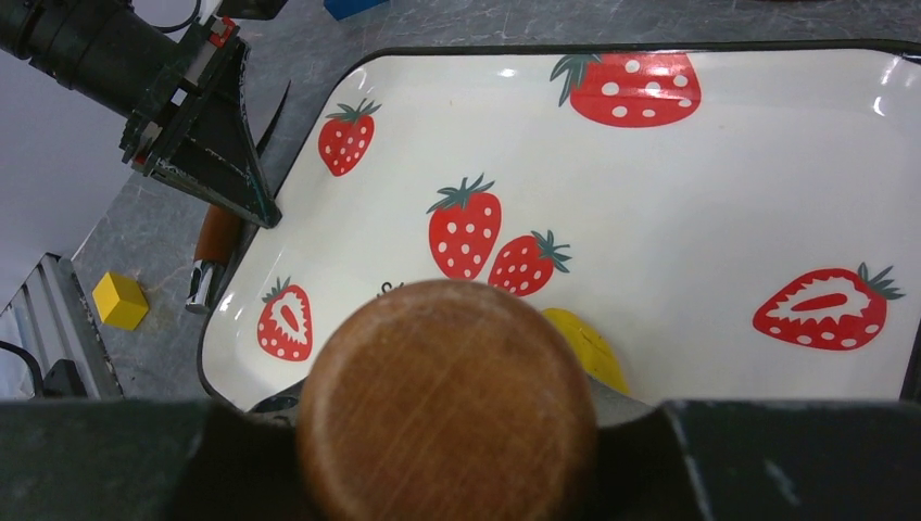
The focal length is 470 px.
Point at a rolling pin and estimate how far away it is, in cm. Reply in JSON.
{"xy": [449, 431], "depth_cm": 5.7}
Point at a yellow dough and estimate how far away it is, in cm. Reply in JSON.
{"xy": [596, 357], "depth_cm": 19.2}
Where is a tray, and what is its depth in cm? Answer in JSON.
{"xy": [689, 179], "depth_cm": 21.1}
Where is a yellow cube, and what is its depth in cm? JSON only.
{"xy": [120, 299], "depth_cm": 38.3}
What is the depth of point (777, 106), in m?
0.204
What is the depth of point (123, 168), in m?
0.566
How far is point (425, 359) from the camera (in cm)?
6.0
